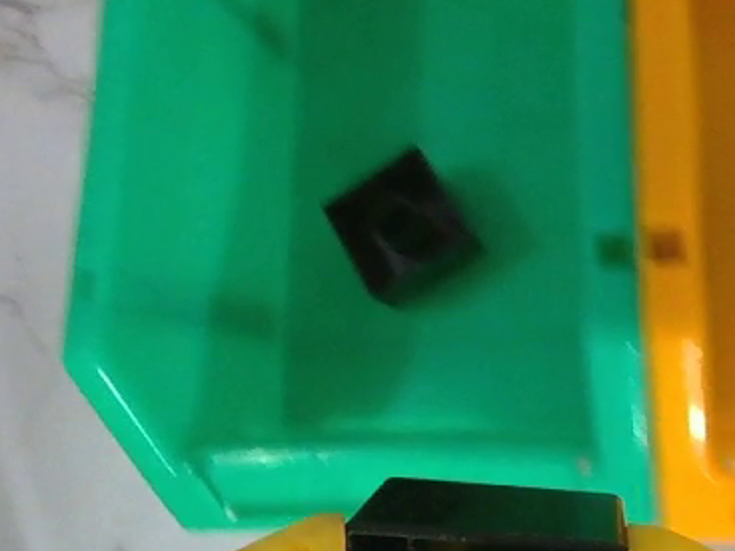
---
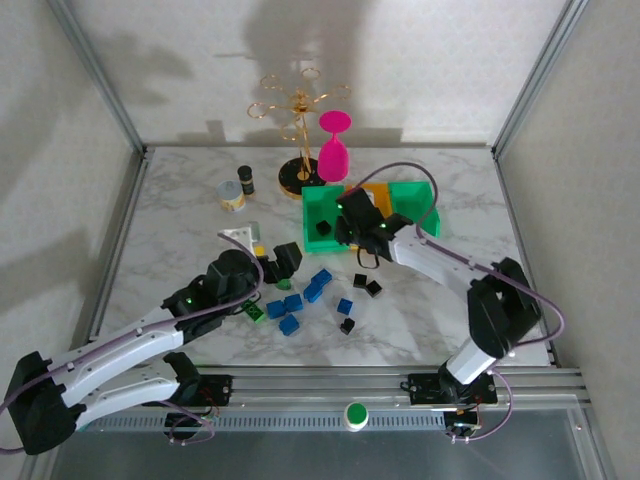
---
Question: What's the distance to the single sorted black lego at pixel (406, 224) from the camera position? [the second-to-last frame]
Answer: around 8 inches

